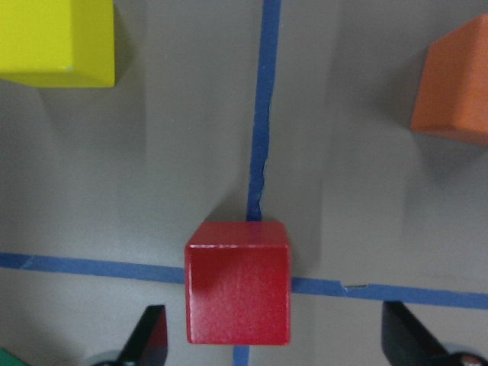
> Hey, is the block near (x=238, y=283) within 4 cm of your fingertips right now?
yes
